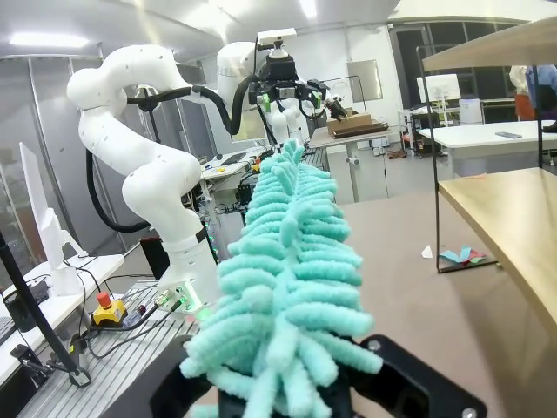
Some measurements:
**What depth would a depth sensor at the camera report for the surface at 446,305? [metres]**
0.41

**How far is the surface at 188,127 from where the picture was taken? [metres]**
5.94

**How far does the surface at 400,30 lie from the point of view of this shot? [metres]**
4.74

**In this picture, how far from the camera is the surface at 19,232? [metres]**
2.23

